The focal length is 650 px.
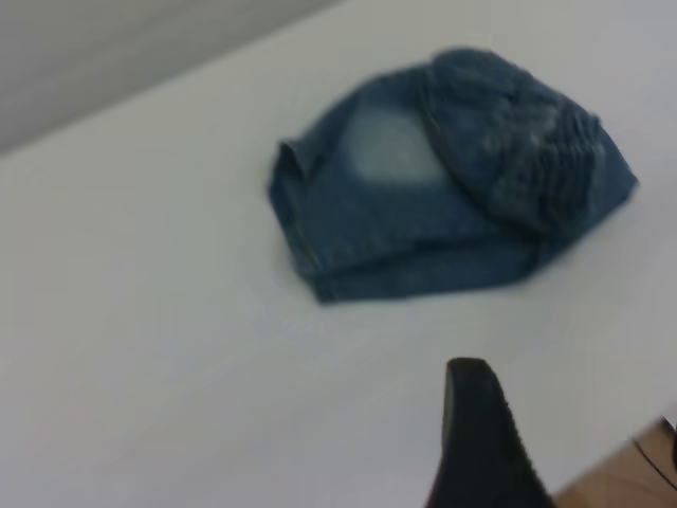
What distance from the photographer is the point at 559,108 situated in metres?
0.57

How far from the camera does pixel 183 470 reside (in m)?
0.51

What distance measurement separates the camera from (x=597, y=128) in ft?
1.67

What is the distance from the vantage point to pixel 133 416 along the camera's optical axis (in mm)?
530

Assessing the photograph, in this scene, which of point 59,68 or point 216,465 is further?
point 59,68

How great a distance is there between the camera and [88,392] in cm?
54.5

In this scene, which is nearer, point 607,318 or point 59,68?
point 607,318

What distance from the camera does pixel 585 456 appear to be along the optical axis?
49.0cm

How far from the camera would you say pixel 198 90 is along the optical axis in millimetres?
722

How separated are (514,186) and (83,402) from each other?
0.40m

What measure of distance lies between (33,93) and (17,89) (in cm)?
1.8

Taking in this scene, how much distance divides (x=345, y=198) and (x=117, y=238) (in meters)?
0.22

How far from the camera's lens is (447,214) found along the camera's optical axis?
0.58 m

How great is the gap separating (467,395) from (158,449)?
0.46 metres

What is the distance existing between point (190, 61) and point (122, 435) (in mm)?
476

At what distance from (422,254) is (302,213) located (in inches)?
4.56

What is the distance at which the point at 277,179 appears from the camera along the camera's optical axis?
633mm

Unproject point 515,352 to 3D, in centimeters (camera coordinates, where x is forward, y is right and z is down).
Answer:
(53.8, 14.1, 7.6)

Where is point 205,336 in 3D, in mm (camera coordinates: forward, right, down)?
(564, -121, 65)

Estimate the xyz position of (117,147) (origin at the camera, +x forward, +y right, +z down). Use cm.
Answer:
(68.7, -24.0, -12.0)
